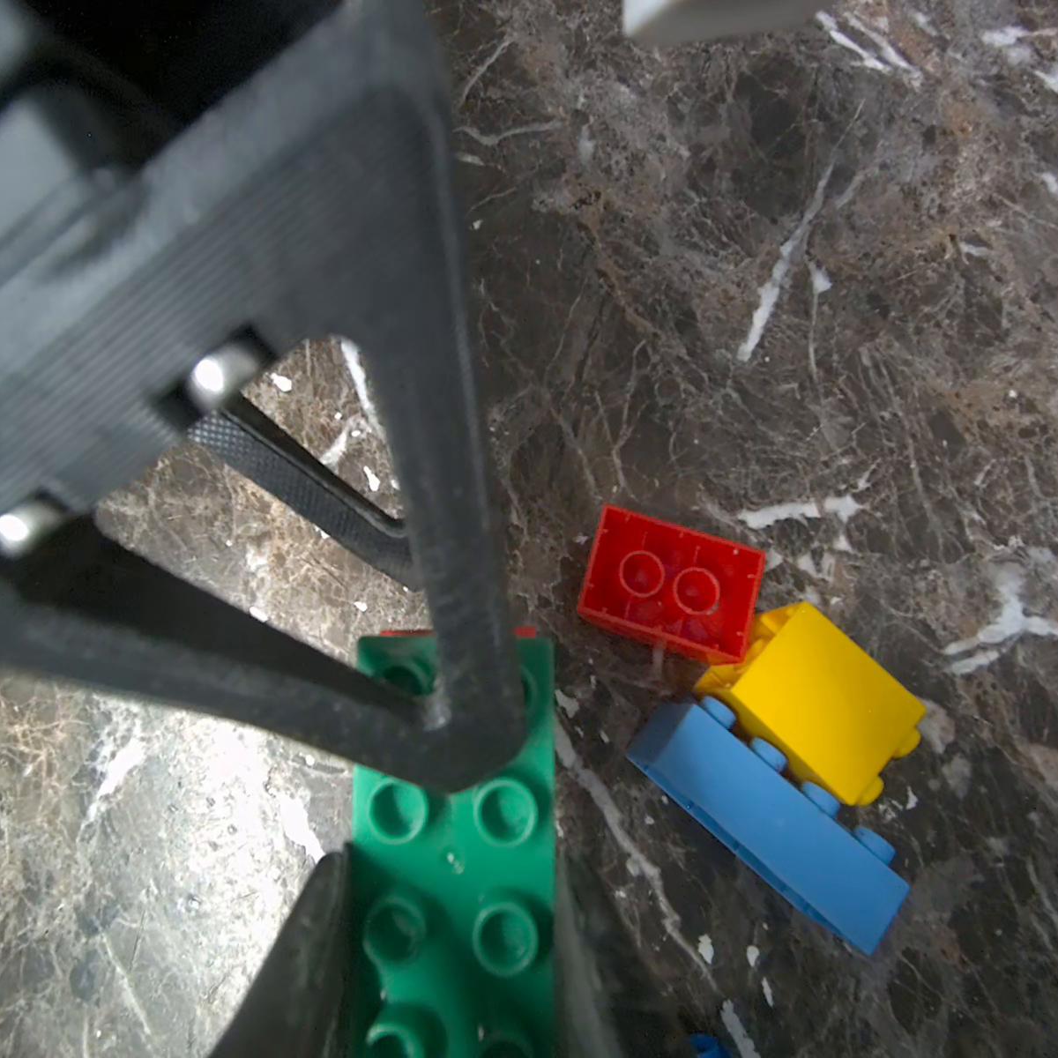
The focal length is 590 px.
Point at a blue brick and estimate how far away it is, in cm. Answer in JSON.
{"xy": [823, 868], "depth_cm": 14.7}
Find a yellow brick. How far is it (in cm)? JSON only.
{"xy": [812, 696], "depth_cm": 15.6}
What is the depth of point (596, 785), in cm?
18.3
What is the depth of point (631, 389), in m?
0.21
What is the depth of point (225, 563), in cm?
20.5
